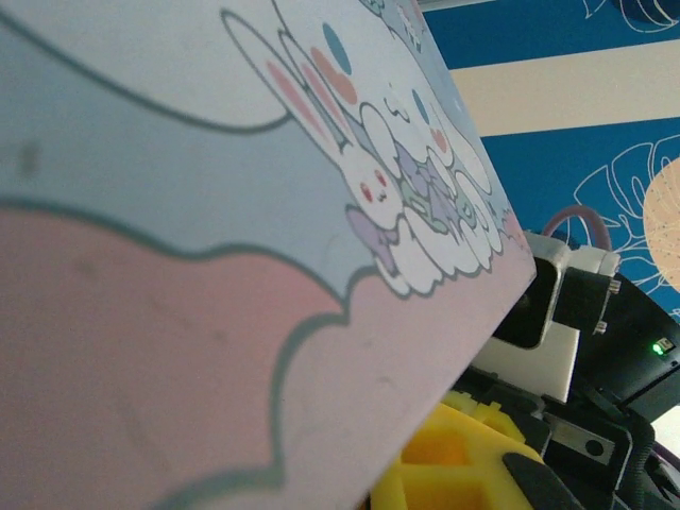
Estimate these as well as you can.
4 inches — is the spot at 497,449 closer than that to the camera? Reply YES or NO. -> YES
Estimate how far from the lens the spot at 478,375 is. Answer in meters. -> 0.178 meters
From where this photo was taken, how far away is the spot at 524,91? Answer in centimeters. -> 63.9 centimeters
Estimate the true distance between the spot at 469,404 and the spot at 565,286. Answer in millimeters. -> 60 millimeters
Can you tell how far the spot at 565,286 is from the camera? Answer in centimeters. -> 16.3 centimeters
